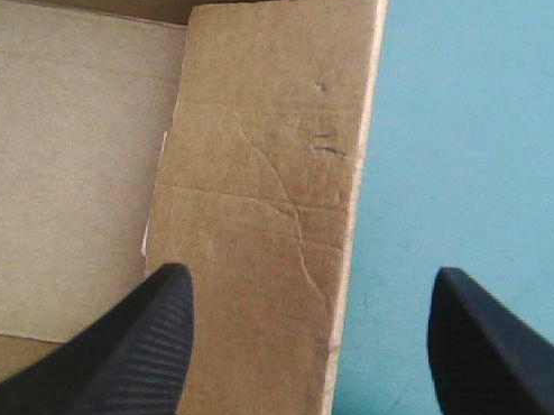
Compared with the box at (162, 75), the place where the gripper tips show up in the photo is lower.
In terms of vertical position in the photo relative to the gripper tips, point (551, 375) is further down.
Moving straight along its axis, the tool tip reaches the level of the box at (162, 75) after 18.7 centimetres.
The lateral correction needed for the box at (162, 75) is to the left.
